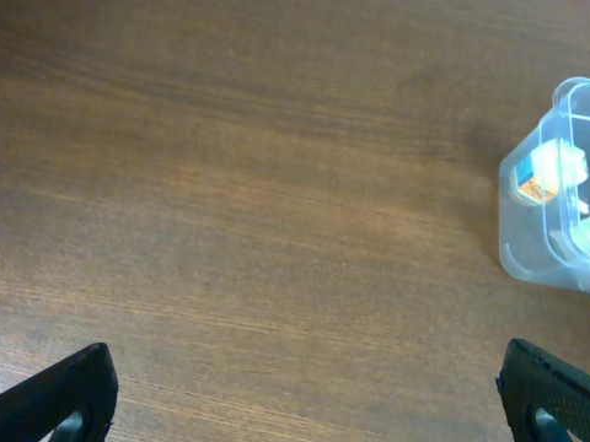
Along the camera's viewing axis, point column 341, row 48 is 15.1 in out.
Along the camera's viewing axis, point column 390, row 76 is 14.8 in out.
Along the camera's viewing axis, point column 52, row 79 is 13.9 in out.
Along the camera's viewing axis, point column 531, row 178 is 11.6 in out.
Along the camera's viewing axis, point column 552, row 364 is 3.0 in out.
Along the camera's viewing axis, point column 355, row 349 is 11.5 in out.
